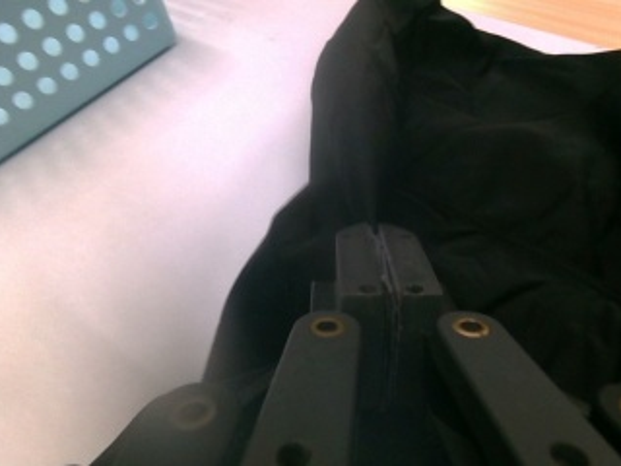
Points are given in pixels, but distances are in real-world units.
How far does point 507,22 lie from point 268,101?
6.32 inches

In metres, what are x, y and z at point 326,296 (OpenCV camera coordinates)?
(0.004, 0.014, 0.095)

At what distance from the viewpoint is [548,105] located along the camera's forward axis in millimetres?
200

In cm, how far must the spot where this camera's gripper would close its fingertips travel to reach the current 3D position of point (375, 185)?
5.9

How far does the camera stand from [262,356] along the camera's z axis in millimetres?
145

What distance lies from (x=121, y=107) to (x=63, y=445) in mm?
188

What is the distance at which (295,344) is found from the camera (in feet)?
0.22

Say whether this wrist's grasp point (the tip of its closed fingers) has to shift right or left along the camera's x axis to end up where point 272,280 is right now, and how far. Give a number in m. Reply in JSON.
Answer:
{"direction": "left", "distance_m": 0.030}

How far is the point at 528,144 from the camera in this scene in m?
0.18

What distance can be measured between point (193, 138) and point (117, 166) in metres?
0.04

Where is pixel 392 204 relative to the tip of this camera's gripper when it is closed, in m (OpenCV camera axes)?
(0.021, -0.019, 0.072)

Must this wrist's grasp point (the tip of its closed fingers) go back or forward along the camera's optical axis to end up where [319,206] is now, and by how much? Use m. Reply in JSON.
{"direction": "forward", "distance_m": 0.060}

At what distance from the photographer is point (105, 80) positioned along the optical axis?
0.884 feet

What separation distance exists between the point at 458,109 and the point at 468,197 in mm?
58

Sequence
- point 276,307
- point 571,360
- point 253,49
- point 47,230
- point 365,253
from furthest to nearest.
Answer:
point 253,49
point 47,230
point 276,307
point 571,360
point 365,253

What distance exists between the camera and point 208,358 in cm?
14.9

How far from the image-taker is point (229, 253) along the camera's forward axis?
0.622 feet

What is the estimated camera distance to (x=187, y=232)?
200 mm

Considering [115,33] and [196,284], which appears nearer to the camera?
[196,284]

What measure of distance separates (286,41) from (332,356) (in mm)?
257

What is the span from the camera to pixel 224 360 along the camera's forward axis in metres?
0.14

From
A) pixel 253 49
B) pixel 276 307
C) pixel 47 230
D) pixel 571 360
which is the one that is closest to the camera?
pixel 571 360

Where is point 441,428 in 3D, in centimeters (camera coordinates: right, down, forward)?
(2.0, 3.0, 6.3)

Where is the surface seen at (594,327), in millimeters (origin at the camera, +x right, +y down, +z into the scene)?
(96, 32, 137)

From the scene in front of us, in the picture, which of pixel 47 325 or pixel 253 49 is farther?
pixel 253 49

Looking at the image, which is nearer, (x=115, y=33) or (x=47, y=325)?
(x=47, y=325)
